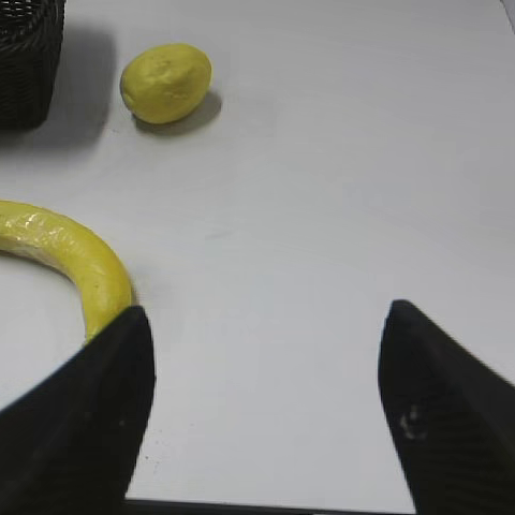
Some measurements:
> If I drag the lemon straight away from the banana, which way does it move in the image, right or left?
Right
> After turning the printed photo 180 degrees, which side of the banana is the lemon on, left or right?
Left
